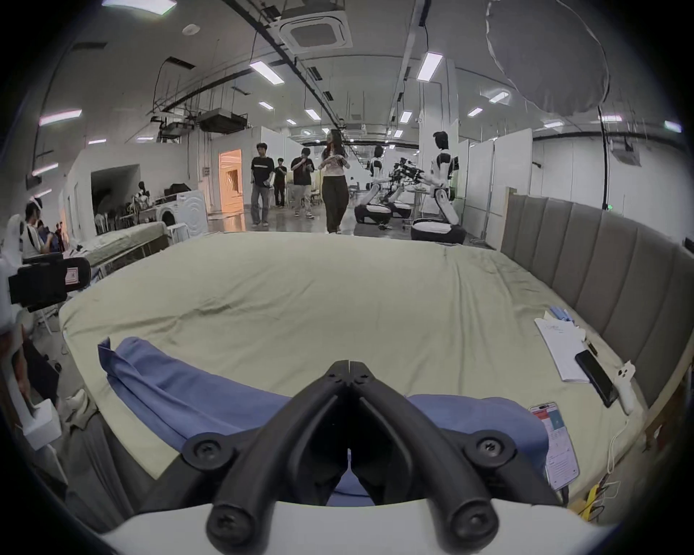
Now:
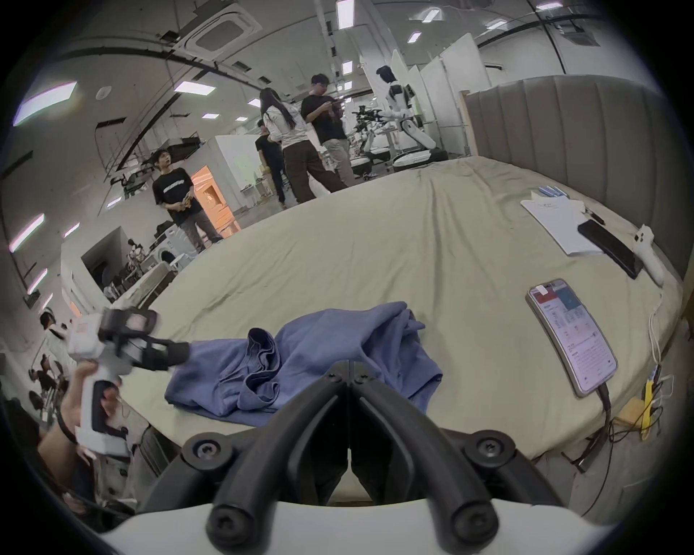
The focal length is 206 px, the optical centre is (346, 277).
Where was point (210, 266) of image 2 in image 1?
[211, 256]
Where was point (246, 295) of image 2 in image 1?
[251, 317]
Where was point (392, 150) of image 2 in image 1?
[414, 210]
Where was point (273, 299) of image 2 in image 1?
[284, 340]
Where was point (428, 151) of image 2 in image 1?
[450, 225]
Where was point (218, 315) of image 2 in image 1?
[213, 326]
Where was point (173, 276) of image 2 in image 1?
[166, 244]
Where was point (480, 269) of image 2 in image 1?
[495, 379]
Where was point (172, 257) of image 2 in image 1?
[173, 222]
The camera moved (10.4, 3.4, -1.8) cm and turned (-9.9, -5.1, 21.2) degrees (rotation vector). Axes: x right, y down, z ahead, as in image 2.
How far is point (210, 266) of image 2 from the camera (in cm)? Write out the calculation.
In image 1: (211, 256)
Lens distortion: too large to triangulate
Estimated depth ≈ 82.7 cm
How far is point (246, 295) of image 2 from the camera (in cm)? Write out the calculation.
In image 1: (251, 317)
Lens distortion: too large to triangulate
Estimated depth ≈ 45.0 cm
